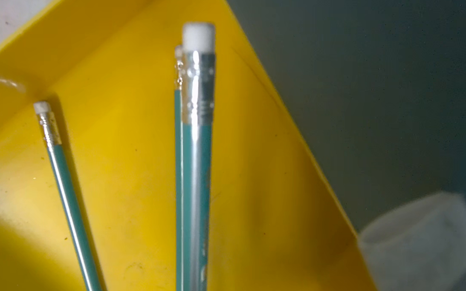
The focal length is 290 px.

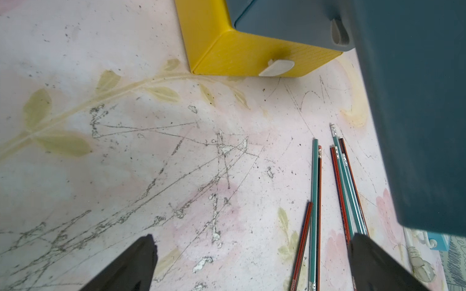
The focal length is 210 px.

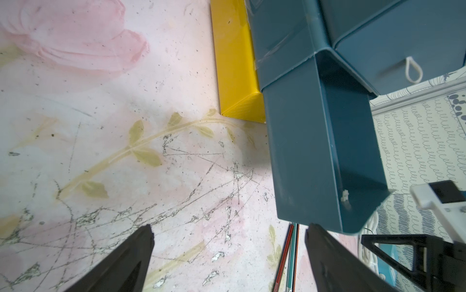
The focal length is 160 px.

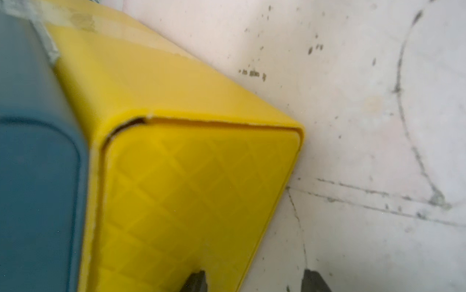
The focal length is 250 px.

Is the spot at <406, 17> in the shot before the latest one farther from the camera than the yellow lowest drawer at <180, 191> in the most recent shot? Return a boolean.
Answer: true
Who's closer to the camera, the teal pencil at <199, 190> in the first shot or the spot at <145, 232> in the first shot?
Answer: the teal pencil at <199, 190> in the first shot
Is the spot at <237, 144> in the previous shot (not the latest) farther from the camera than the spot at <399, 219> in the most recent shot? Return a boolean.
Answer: true
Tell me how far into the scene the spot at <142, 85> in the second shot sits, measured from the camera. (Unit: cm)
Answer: 19 cm
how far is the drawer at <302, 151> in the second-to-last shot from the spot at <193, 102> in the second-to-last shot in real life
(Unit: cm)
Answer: 15 cm
